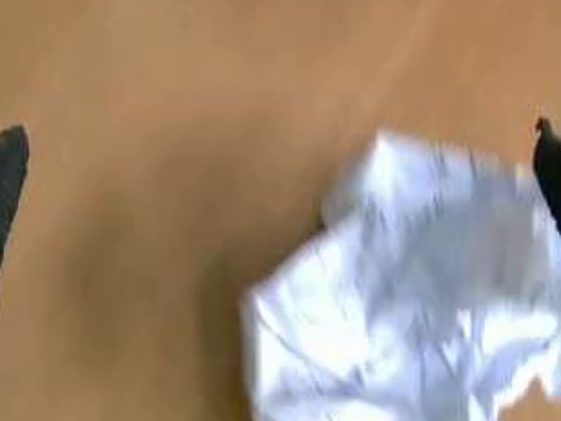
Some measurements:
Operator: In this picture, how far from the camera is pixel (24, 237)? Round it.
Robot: 25 centimeters.
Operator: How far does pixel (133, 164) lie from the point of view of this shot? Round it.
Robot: 26 centimeters.
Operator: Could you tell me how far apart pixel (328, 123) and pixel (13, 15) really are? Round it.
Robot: 16 centimeters.
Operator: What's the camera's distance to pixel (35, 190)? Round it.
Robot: 25 centimeters.
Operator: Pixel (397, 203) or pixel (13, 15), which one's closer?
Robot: Pixel (397, 203).
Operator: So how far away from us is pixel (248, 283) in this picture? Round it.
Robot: 25 centimeters.
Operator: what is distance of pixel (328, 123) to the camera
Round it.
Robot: 27 centimeters.
